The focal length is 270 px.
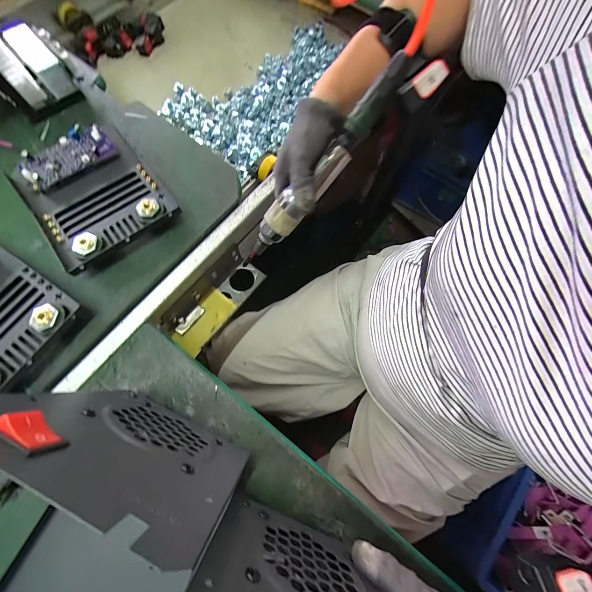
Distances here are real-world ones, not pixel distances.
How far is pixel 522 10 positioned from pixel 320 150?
180mm

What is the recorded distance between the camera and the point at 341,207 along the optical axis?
1147 mm

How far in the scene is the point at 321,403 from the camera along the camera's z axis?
1.776ft

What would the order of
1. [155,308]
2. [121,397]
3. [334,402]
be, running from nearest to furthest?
1. [121,397]
2. [155,308]
3. [334,402]

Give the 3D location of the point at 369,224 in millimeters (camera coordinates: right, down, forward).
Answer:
(332, -326, 1209)

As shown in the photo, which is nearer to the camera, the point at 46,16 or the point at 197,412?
the point at 197,412

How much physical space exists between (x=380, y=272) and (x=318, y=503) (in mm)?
321

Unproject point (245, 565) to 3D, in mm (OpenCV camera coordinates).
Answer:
(-32, 173, 171)

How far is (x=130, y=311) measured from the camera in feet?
1.097

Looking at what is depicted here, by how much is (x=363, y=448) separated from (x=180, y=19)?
984 millimetres

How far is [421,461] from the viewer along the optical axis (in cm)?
40.5

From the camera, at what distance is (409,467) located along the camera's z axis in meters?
0.410

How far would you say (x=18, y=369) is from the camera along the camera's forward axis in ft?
0.955

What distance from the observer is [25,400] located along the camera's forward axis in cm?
17.0

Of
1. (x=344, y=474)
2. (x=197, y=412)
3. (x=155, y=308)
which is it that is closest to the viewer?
(x=197, y=412)

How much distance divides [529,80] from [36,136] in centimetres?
61.7

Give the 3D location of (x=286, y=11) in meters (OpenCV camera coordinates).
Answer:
(-0.024, -0.725, 0.680)

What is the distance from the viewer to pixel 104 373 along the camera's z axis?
1.019 ft

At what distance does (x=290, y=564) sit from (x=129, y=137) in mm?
559

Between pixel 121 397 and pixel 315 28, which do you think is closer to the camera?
pixel 121 397

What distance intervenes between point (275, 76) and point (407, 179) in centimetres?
67.5

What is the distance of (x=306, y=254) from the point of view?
4.120 ft

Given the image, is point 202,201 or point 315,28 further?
point 315,28
